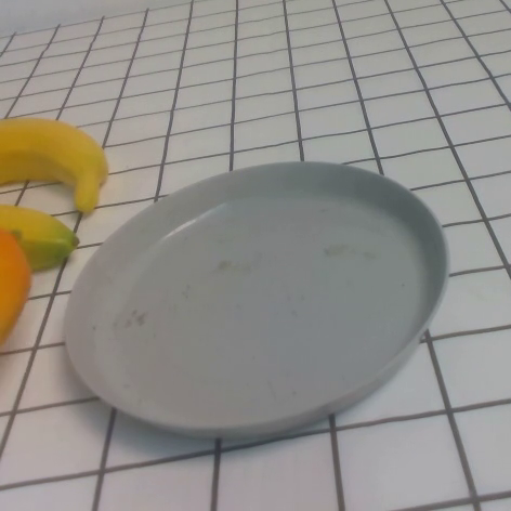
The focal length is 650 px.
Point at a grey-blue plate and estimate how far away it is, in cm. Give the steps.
Position in the image: (261, 296)
Endpoints: (77, 373), (440, 228)
Apparent size = √((440 - 77)² + (373 - 228)²) = 391 px
True size ≈ 18.7 cm
Depth = focal length × true size / apparent size = 650 × 18.7 / 391 = 31.1 cm
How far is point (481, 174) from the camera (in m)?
0.394
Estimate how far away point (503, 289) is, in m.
0.320
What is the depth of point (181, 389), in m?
0.301
